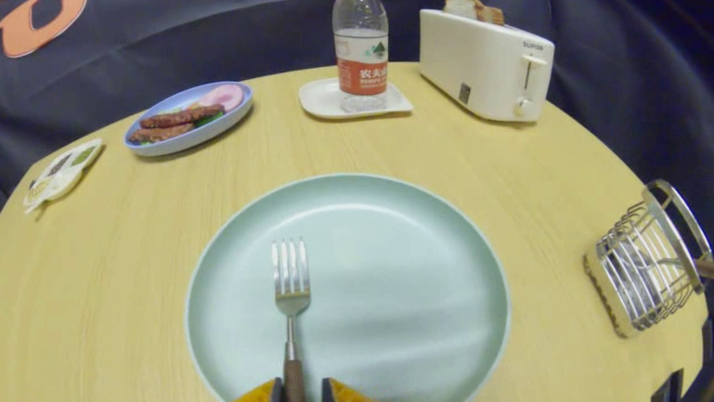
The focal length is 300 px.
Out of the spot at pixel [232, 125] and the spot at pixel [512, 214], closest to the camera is the spot at pixel [512, 214].
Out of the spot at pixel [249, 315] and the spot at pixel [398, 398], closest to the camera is the spot at pixel [398, 398].
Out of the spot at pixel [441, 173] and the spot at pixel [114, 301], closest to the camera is the spot at pixel [114, 301].
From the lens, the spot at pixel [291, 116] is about 394 mm away.
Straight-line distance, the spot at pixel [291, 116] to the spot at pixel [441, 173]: 222 mm.
